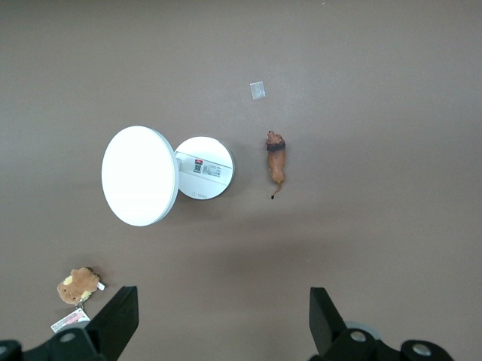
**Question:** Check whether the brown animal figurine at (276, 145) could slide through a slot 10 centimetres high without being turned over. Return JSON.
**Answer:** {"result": true}

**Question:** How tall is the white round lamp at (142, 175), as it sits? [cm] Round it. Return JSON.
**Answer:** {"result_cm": 26}

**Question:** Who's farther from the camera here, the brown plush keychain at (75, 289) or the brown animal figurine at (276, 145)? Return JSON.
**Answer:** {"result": "brown plush keychain"}

